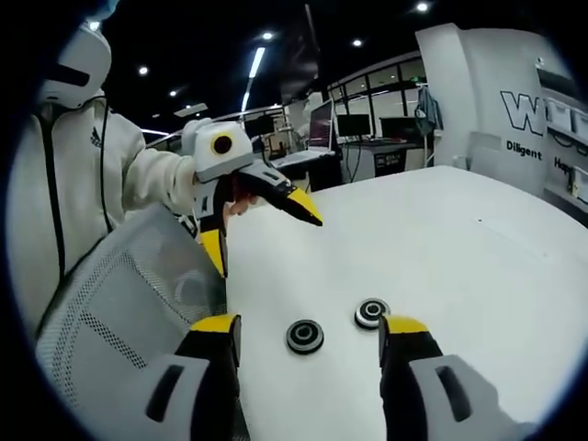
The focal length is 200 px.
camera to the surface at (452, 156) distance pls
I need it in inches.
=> 70.1
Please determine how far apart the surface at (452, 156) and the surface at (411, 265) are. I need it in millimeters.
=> 2437
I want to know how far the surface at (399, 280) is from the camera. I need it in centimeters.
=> 26.1
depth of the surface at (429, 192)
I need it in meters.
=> 0.550
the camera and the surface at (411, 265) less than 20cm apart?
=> no
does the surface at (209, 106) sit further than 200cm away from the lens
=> yes
